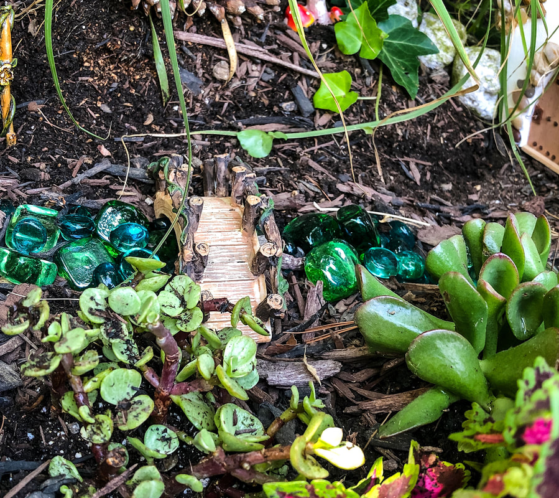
**To pick up the white rock at x=486, y=81, how wide is it across?**
3 cm

**gripper aperture needed for the teal glass stone at x=81, y=261?**
3 cm

**Could you tell me the width of the green glass pebble at x=332, y=269?**
3 cm

